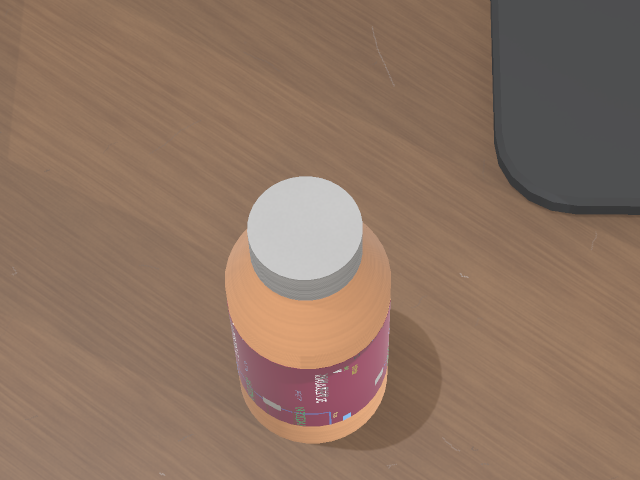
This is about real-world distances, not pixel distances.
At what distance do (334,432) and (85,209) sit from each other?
0.371ft

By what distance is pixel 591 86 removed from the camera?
59.9cm

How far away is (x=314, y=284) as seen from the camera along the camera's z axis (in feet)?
1.551

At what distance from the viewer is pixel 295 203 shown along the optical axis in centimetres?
47.9

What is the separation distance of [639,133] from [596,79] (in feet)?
0.078

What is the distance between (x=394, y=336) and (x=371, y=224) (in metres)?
0.040

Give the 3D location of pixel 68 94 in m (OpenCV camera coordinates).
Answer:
(-0.084, -0.049, 0.613)

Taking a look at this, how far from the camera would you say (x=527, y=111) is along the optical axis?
596 mm

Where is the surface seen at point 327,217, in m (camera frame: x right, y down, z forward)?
(0.002, -0.006, 0.477)

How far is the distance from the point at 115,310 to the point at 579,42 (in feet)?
0.577

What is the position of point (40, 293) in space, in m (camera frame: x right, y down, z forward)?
(-0.088, 0.017, 0.582)

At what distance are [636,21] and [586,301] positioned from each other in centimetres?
10.0

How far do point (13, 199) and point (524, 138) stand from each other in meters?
0.166

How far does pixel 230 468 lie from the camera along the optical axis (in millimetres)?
555

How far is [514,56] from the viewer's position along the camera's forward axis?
23.81 inches

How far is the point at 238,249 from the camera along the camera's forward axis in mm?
501

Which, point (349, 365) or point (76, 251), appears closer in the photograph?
point (349, 365)

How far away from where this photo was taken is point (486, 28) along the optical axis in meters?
0.621

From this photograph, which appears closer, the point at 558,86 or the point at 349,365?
the point at 349,365

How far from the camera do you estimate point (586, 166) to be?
0.587 meters

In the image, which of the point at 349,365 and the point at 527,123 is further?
the point at 527,123
